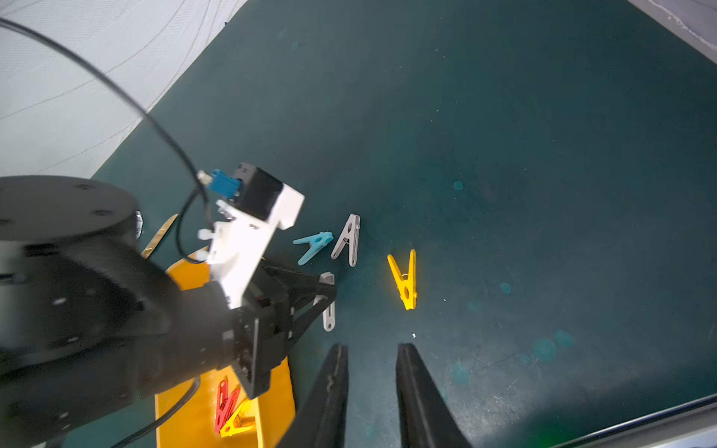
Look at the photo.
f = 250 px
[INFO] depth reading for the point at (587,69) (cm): 24
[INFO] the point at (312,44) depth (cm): 38
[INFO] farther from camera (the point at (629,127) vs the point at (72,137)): point at (72,137)
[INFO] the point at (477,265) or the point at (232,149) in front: point at (477,265)
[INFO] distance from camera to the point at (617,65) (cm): 23
